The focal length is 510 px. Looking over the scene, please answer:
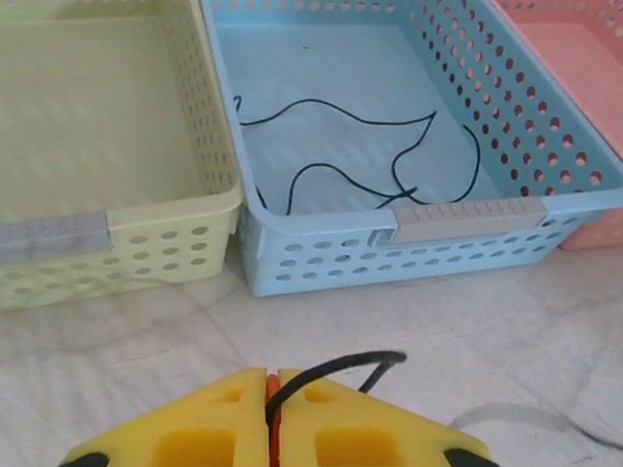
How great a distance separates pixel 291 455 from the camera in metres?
0.064

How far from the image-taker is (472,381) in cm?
28.8

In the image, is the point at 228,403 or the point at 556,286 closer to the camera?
the point at 228,403

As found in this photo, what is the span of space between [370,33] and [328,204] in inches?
8.42

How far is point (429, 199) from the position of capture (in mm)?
358

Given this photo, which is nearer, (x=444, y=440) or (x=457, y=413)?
(x=444, y=440)

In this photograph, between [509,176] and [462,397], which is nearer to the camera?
[462,397]

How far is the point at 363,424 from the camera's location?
0.073m

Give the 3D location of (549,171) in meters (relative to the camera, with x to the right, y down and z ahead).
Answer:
(0.148, -0.039, 0.328)

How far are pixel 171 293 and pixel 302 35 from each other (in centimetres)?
27.5

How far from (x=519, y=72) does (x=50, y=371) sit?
336mm

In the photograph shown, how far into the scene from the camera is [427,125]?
39.5 centimetres

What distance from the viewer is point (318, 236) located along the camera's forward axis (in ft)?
0.793

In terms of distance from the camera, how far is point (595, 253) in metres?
0.361

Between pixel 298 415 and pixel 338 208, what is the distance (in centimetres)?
26.8

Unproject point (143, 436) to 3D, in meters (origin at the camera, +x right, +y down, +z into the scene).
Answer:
(-0.022, 0.027, 0.067)

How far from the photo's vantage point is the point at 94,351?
0.839 feet

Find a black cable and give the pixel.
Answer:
(334, 364)
